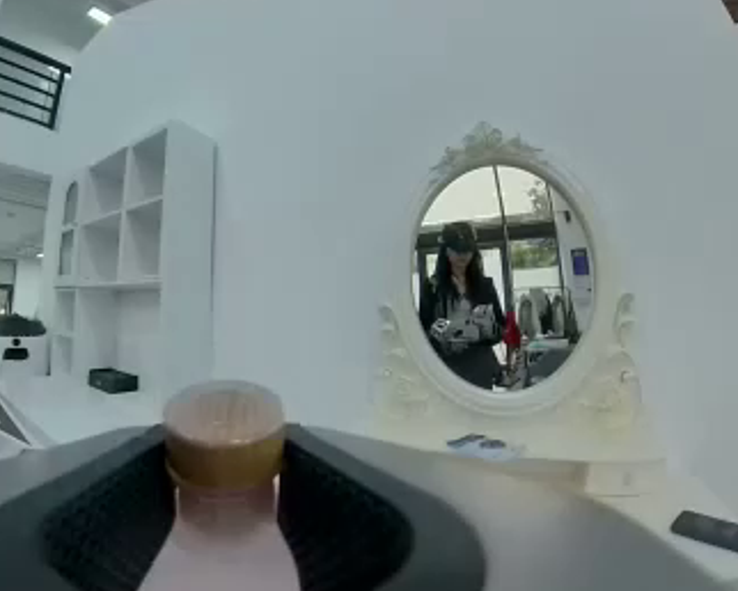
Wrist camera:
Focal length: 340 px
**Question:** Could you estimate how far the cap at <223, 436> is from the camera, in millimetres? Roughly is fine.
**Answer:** 88 mm

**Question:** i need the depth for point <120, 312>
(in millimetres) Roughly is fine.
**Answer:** 1412 mm

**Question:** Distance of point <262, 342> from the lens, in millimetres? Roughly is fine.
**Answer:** 1169 mm

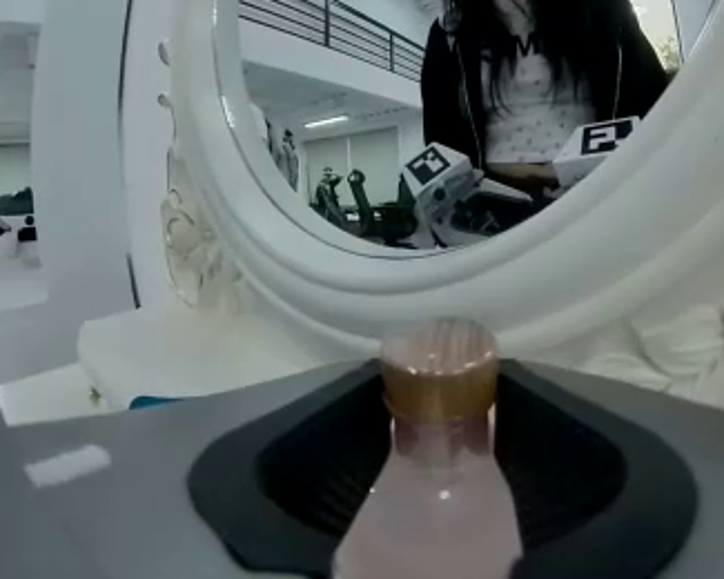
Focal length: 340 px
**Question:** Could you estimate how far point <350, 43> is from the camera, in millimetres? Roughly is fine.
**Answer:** 3296 mm

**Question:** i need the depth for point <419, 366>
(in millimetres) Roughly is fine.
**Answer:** 105 mm

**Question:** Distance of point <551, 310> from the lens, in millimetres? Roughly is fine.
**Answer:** 114 mm

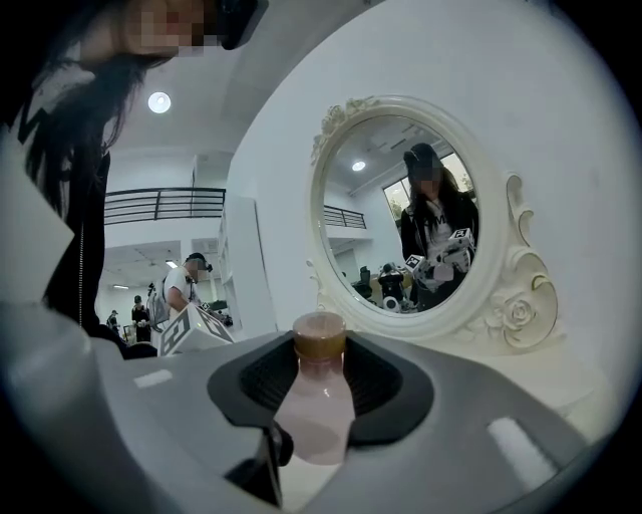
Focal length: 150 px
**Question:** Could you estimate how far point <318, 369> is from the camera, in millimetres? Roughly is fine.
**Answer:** 95 mm

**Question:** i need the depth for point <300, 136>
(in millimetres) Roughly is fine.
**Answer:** 637 mm

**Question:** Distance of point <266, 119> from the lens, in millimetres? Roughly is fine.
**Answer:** 1028 mm

